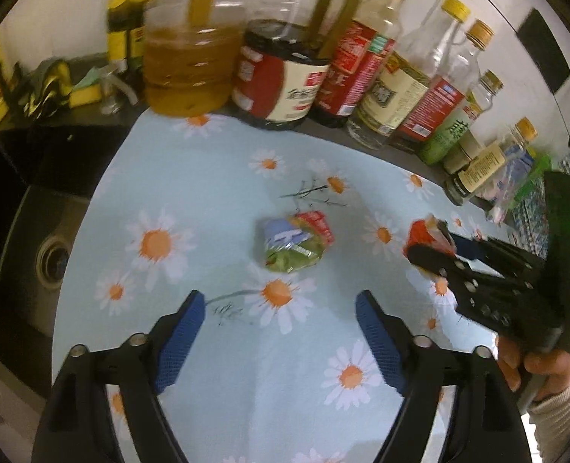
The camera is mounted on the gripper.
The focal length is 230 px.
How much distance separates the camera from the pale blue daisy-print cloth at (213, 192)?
0.202 m
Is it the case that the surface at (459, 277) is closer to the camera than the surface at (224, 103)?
yes
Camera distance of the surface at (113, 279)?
0.145 m
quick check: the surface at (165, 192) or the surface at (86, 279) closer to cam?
the surface at (86, 279)
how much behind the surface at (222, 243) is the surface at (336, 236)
0.034 m
